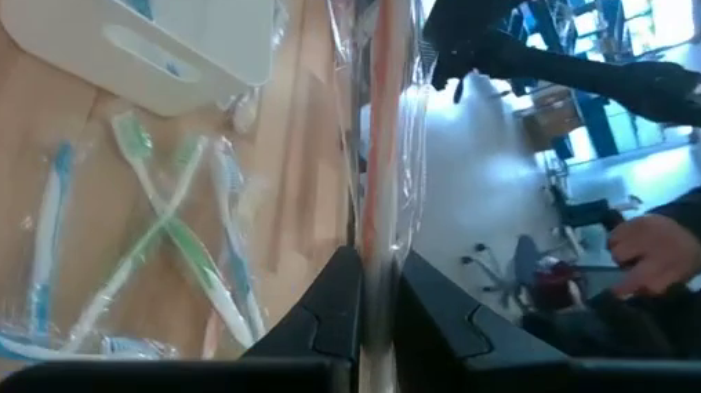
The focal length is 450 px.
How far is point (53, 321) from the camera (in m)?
0.224
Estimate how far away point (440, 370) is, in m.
0.063
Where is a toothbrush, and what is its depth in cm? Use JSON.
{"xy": [48, 230], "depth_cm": 23.1}
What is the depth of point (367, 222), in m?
0.097
